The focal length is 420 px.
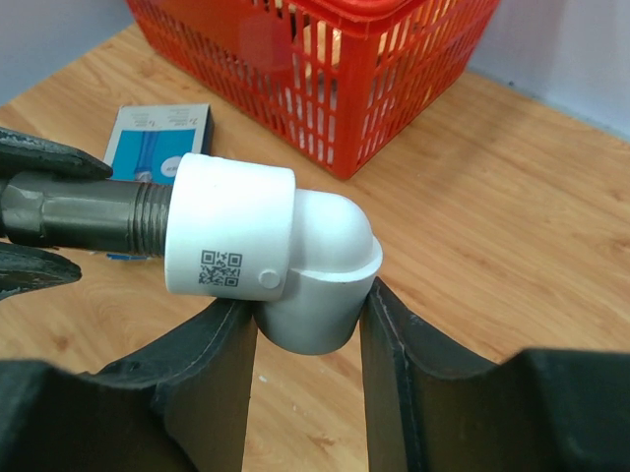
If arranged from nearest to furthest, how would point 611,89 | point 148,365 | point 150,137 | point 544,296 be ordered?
point 148,365 < point 544,296 < point 150,137 < point 611,89

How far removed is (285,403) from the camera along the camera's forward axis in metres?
0.371

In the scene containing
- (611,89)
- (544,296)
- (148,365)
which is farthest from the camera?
(611,89)

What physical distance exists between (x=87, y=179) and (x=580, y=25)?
58.3 cm

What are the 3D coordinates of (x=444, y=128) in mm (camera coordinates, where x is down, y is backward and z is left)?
(-136, -536, -163)

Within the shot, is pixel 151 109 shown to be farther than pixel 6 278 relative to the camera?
Yes

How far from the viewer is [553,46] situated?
1.741 feet

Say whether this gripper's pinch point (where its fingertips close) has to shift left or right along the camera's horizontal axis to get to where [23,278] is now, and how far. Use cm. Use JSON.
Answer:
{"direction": "left", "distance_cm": 6.0}

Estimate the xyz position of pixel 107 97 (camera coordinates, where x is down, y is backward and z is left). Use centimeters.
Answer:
(-18.9, -56.6, 28.3)

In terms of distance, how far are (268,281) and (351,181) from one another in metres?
0.397

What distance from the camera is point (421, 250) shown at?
0.449 meters

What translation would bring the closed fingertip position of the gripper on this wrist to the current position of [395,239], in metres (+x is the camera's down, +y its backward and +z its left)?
(-0.014, -0.306, -0.095)

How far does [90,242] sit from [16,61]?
66.0cm

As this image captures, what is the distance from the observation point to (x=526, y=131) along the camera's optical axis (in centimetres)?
53.4

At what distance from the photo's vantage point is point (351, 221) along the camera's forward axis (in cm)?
11.5

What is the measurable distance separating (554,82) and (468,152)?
0.171 metres

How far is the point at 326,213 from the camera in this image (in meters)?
0.113

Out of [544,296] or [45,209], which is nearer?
[45,209]

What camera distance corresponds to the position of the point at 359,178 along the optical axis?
19.54 inches

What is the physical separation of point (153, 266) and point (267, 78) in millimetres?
229

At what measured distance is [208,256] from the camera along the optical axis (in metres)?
0.103

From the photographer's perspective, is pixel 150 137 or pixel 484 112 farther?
pixel 484 112

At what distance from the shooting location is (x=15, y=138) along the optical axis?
0.332 ft

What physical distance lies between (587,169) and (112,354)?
55.8 centimetres

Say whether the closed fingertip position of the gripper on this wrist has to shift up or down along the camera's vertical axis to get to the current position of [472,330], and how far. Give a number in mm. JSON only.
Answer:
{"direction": "down", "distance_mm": 73}

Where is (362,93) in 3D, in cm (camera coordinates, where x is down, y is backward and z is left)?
(-11.9, -35.4, -4.0)

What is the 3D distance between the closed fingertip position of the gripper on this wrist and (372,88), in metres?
0.273
